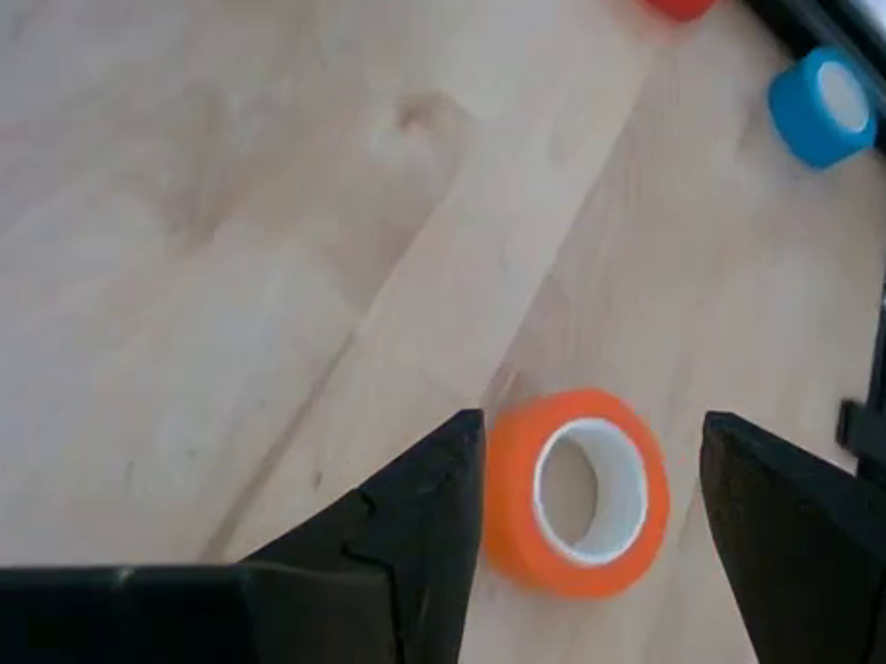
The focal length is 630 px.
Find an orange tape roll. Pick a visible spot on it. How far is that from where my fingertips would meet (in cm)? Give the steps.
Where the fingertips would meet: at (589, 430), depth ≈ 11.0 cm
Orange tape roll: at (592, 567), depth ≈ 18.3 cm
Forward = object depth - fingertip depth = 18.3 - 11.0 = 7.3 cm
Right of the fingertips ≈ 0.8 cm
Down from the fingertips ≈ 5.3 cm
Distance = √(forward² + right² + down²) = √(7.3² + 0.8² + 5.3²) = 9.1 cm
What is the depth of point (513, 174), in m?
0.240
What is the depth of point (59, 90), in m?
0.167
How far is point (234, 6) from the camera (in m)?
0.199
